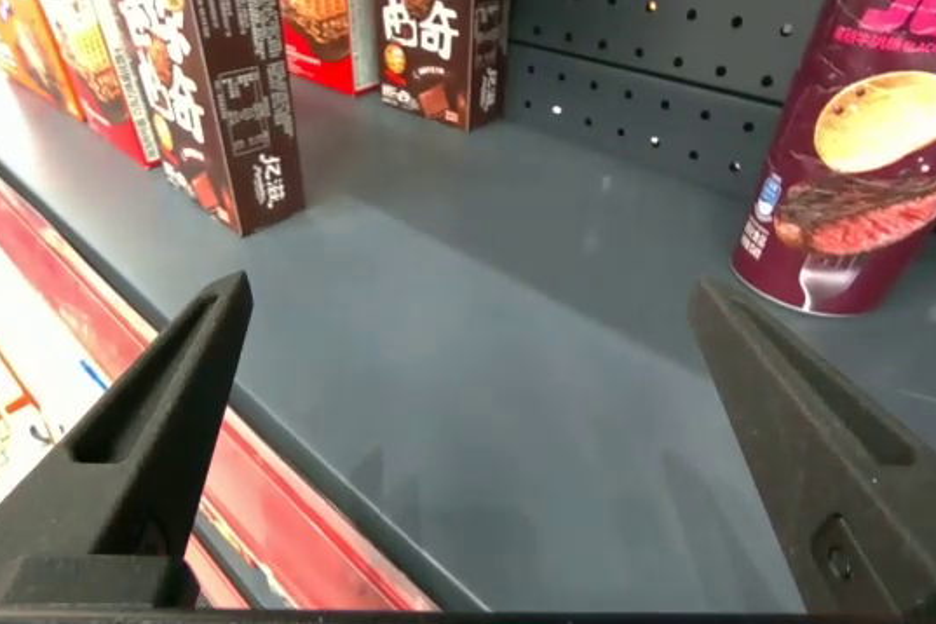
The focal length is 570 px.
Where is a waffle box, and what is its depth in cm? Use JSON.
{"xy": [333, 33], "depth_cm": 47.3}
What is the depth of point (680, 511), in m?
0.208
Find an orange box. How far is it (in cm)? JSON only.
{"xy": [39, 74], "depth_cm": 47.4}
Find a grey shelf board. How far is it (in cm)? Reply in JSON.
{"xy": [476, 387], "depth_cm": 25.3}
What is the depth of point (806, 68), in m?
0.246
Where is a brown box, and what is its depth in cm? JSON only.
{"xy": [441, 32], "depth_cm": 41.8}
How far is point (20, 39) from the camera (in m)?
0.458
